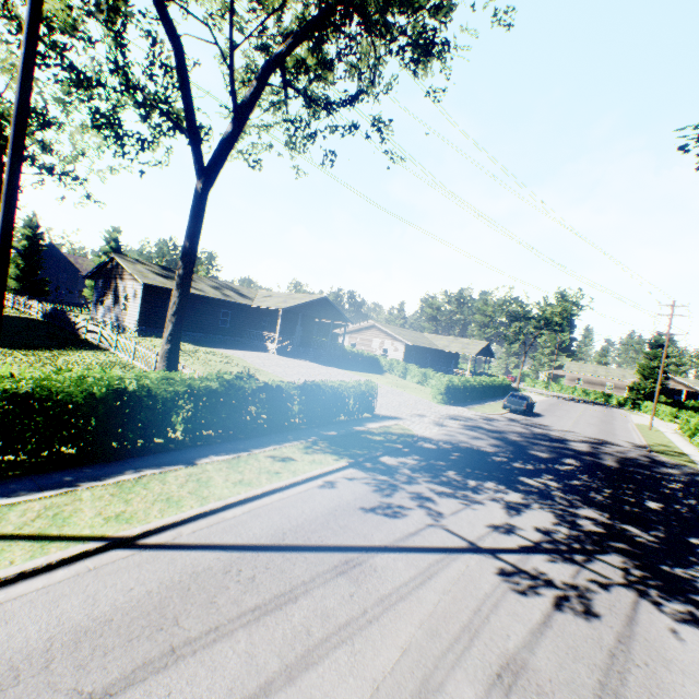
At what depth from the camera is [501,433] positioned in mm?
20109

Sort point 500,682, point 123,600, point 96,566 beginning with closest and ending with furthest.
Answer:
point 500,682 → point 123,600 → point 96,566

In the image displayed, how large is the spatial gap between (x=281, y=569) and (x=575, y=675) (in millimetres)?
4384

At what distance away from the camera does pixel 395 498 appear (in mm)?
9258

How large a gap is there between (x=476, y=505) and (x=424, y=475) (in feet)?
6.50

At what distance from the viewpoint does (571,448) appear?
19.0 meters

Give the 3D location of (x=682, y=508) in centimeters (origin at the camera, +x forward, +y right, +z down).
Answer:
(1208, 1149, 549)

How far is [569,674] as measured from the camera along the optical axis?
185 inches

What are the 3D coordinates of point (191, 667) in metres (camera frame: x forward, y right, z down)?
(3.98, -1.80, 3.62)

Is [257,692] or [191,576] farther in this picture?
[191,576]

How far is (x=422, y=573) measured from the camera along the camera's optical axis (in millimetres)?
6312

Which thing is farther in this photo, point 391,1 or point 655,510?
point 391,1

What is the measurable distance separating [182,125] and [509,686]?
1696 centimetres

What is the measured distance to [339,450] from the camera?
1209cm

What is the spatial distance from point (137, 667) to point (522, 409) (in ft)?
96.3

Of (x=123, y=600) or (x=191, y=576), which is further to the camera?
(x=191, y=576)

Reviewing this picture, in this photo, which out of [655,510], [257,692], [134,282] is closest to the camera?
[257,692]

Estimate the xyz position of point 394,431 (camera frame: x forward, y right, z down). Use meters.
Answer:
(15.95, 2.07, 3.76)

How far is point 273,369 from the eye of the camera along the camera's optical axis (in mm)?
25406

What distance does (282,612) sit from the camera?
4.96m

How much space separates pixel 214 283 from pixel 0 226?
106 feet

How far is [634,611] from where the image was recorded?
6250mm

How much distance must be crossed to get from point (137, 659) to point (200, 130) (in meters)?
13.8
